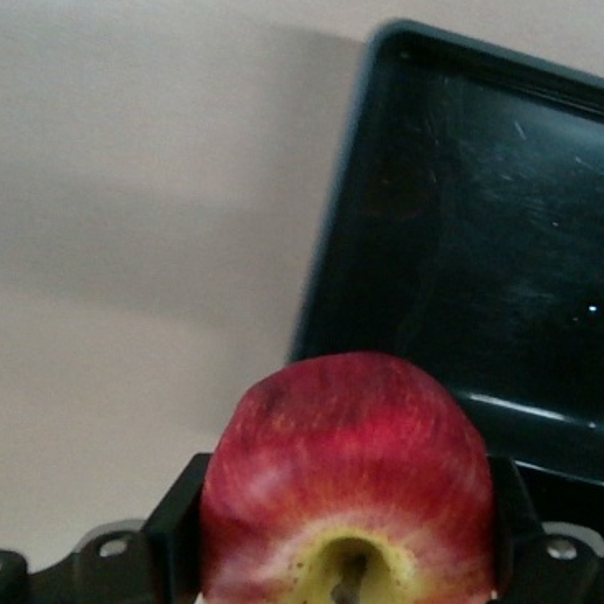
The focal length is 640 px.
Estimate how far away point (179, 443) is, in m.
0.405
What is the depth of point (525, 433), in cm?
39.5
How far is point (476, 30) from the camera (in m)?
0.327
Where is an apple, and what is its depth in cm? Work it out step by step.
Pixel: (349, 495)
Edges: (202, 501), (492, 501)
Apparent span = 492 − 202 = 290 px
Physical span ≈ 6.0 cm
Depth = focal length × physical span / apparent span = 640 × 6.0 / 290 = 13.2 cm
